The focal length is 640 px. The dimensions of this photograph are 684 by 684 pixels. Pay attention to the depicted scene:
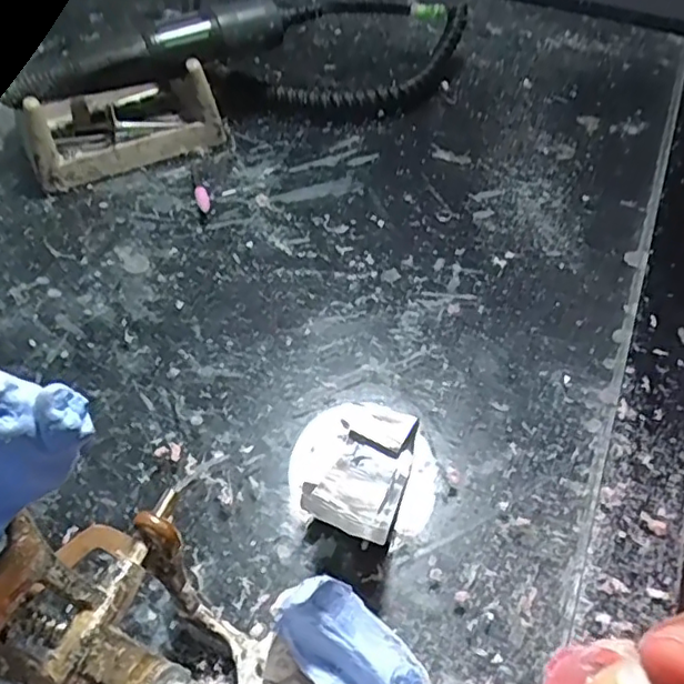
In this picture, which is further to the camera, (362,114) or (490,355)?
(362,114)

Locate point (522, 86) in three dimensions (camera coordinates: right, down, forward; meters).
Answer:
(0.114, -0.162, 0.403)

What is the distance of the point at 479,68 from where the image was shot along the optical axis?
0.418m

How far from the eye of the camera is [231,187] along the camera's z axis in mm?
331

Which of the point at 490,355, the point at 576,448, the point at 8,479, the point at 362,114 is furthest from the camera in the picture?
the point at 362,114

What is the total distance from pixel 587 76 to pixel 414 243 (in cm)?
21.3

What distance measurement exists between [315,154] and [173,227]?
93mm

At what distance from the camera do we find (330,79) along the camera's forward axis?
0.406m

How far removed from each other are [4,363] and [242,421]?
4.02 inches

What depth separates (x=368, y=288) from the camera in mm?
289

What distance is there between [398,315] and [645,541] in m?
0.128

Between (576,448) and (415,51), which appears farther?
(415,51)

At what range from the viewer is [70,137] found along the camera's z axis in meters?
0.341

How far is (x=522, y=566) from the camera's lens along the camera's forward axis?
0.210 m

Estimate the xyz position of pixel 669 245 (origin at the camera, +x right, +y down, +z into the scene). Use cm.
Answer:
(16.2, -4.8, 31.5)

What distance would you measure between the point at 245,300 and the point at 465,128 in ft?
0.593

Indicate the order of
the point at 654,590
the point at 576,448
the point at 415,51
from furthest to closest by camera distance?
the point at 415,51 > the point at 576,448 > the point at 654,590

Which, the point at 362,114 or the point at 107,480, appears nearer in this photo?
the point at 107,480

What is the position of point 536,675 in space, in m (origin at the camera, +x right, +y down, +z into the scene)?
(0.058, 0.099, 0.189)

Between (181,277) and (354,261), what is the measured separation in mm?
80

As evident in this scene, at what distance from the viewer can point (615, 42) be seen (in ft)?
1.459

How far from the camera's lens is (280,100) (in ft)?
1.215

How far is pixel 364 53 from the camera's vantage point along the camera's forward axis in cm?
42.8
